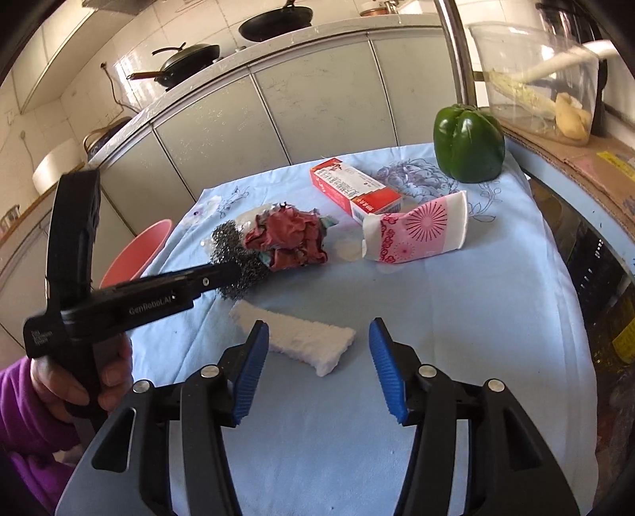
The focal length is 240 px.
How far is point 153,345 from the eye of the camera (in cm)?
21.0

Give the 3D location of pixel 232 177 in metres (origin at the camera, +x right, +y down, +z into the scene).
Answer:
(-0.309, -0.308, 0.818)

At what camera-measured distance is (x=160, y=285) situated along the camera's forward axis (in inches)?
4.51

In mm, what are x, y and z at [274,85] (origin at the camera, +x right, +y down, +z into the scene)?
(-137, -556, 620)

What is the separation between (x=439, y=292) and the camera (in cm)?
16.0

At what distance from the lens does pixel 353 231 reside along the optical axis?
0.239 metres

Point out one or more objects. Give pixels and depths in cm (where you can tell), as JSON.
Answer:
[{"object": "green pepper", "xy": [467, 142], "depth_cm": 18.9}, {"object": "purple sleeve", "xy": [24, 417]}, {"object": "red carton", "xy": [353, 186], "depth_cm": 24.8}, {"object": "white foam strip", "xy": [294, 341], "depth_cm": 16.0}, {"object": "clear container", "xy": [536, 79]}]

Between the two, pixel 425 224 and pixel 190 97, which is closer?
pixel 425 224

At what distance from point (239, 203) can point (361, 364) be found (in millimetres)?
306

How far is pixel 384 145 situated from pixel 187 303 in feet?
2.841

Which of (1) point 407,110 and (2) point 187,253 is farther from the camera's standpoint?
(1) point 407,110

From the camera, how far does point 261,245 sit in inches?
7.36

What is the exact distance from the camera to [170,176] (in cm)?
76.7

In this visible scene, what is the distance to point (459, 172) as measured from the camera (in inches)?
8.77

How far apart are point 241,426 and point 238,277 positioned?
11.9 cm

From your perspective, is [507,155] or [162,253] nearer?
[507,155]

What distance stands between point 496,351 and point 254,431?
0.162 metres

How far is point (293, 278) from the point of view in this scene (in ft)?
0.717
